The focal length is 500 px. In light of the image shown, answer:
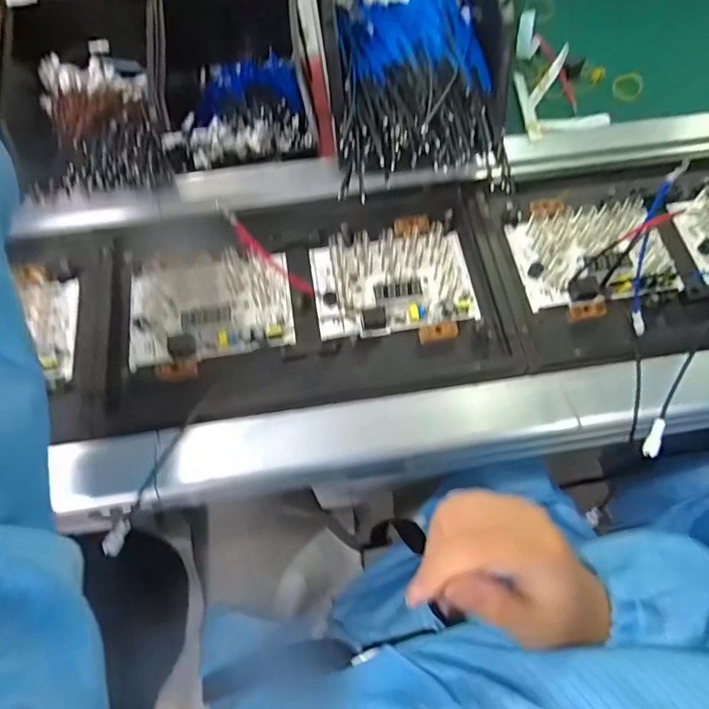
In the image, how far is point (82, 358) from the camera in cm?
41.1

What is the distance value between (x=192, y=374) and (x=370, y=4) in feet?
1.252

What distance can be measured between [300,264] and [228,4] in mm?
383

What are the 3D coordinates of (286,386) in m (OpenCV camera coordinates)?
(-0.056, 0.026, 0.408)

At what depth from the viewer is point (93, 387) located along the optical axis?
38.8 cm

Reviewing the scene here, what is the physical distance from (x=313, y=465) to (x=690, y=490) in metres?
0.488

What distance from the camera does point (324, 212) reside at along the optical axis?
1.521ft

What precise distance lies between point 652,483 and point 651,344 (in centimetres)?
34.4

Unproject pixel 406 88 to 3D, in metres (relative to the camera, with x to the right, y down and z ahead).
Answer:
(0.044, -0.224, 0.419)

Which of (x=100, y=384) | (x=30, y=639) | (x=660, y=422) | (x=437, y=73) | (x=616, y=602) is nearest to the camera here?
(x=30, y=639)

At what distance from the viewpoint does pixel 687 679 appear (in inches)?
8.70

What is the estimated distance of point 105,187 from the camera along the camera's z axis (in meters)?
0.466

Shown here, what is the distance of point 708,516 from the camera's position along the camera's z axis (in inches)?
24.37

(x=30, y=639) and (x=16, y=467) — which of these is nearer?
(x=30, y=639)

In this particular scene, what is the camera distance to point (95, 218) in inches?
18.49

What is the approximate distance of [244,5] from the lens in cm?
58.7

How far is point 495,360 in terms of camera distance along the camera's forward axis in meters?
0.406

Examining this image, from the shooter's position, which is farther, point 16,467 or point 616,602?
point 616,602

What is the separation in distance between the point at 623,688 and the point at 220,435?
1.215 feet

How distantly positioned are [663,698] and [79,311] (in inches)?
18.46

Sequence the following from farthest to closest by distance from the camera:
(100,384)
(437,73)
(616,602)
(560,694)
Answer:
(437,73), (100,384), (616,602), (560,694)

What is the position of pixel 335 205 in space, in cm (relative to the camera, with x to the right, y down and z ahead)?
(-1.8, -14.0, 46.7)

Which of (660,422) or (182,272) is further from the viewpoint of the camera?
(182,272)
